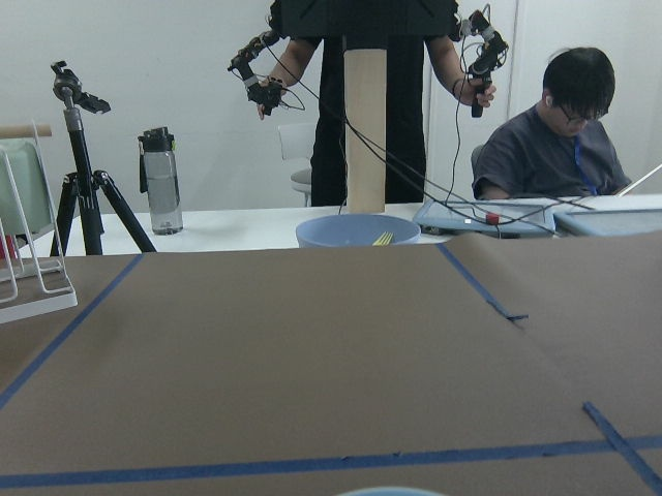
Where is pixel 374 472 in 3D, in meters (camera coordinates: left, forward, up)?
(-0.024, 0.271, -0.125)

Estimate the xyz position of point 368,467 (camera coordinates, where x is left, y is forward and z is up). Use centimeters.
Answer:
(-2.1, 27.5, -12.4)

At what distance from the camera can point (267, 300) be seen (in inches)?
19.50

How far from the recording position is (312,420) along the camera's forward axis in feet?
1.034

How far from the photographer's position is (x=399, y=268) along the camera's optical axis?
577 millimetres

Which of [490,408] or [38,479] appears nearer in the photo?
[38,479]

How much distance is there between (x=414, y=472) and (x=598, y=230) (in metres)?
0.855

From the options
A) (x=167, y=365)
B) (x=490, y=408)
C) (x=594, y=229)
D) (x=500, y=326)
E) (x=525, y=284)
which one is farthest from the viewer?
(x=594, y=229)

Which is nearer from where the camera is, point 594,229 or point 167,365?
point 167,365

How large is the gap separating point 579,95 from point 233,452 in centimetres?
152.7

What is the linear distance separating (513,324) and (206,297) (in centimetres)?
30.4

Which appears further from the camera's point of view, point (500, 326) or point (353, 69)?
point (353, 69)

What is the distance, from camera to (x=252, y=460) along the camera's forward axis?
0.282 meters

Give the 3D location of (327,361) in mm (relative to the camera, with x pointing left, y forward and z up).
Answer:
(3, 382, -88)

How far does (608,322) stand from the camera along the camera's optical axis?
1.432ft

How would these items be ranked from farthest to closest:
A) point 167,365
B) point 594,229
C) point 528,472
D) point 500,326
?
point 594,229 → point 500,326 → point 167,365 → point 528,472

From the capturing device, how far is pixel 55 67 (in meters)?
0.725

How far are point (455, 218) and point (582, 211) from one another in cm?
31.6

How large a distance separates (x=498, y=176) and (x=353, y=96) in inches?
25.82

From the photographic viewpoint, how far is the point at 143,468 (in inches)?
10.87

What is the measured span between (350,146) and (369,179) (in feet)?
0.314

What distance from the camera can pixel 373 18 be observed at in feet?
3.626

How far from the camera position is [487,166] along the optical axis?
1.609m
